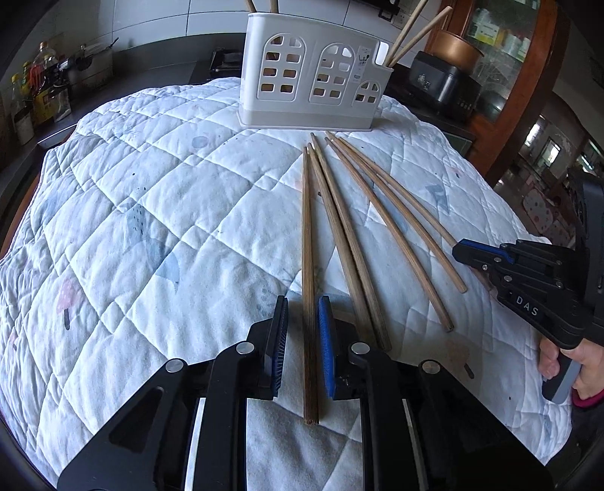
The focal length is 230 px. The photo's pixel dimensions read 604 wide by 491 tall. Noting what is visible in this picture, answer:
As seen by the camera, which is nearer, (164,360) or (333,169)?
(164,360)

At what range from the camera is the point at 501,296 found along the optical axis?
0.410 ft

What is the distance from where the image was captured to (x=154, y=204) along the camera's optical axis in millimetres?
153

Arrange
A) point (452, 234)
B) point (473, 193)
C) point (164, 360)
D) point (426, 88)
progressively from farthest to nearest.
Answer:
point (426, 88) → point (473, 193) → point (452, 234) → point (164, 360)

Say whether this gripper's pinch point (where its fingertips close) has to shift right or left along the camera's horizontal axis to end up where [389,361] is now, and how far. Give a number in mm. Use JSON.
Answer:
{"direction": "right", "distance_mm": 28}

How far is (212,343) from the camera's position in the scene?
0.349 ft

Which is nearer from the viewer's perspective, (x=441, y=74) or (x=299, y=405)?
(x=299, y=405)

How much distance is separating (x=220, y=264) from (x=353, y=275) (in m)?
0.083

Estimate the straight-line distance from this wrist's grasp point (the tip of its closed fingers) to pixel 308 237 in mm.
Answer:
47

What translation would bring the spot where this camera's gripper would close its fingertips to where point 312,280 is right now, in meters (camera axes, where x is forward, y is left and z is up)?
(0.007, -0.005, 0.013)

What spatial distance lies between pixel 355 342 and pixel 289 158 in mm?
186

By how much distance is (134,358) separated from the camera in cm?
8.8

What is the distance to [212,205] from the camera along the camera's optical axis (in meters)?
0.163

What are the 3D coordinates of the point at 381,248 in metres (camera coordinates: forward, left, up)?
(0.169, -0.058, -0.003)

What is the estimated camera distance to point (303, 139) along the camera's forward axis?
0.251m

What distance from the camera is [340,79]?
0.225 meters

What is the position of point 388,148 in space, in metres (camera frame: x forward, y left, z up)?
(0.286, -0.115, 0.131)

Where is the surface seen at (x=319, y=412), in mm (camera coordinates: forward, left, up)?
(95, -8, -84)

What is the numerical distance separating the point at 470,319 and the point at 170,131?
0.362 m

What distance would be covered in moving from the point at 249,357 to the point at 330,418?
0.205 feet

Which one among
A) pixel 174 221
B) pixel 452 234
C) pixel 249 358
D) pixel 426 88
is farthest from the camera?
pixel 426 88

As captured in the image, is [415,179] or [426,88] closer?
[415,179]

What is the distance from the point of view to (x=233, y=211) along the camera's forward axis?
0.534 feet

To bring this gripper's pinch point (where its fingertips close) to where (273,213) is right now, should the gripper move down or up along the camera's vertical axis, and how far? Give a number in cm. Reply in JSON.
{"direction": "up", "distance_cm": 5.7}

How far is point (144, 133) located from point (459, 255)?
0.373 metres

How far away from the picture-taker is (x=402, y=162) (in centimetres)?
27.1

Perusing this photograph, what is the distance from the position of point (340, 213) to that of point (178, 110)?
0.930ft
